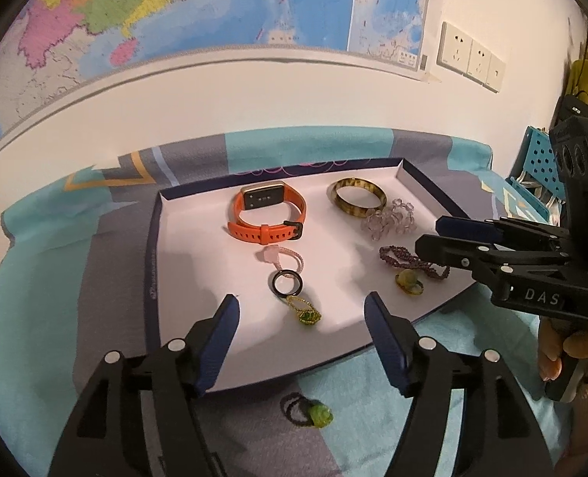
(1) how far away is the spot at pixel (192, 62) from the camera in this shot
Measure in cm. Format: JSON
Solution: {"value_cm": 19.7}
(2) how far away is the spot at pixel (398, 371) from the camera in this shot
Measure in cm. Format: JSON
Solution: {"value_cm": 6.7}
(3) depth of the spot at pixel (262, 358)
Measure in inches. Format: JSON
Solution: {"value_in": 5.4}
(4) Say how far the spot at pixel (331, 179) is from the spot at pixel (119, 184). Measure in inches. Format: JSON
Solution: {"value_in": 10.7}
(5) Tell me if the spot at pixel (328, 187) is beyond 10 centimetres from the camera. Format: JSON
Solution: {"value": true}
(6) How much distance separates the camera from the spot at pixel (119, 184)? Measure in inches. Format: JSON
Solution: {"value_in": 9.6}
